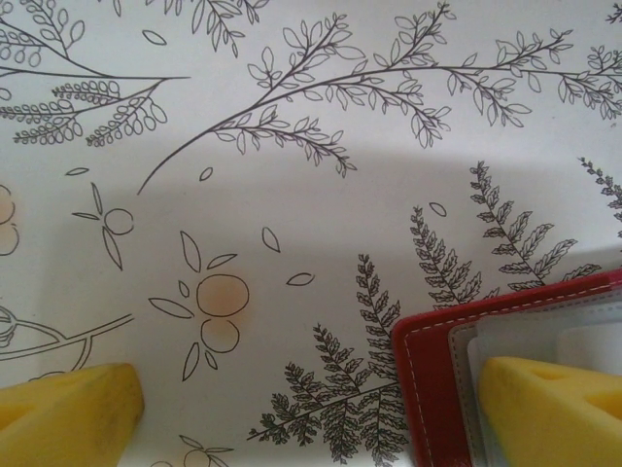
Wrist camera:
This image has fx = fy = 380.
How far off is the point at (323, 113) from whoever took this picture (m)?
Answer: The depth is 0.093 meters.
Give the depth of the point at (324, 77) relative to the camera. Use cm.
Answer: Roughly 9.2 centimeters from the viewpoint.
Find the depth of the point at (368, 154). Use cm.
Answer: I'd say 9.4 centimeters.
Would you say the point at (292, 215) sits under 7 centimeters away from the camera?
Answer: no
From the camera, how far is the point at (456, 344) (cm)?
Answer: It's 9.7 centimeters away.
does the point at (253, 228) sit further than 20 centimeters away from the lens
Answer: no
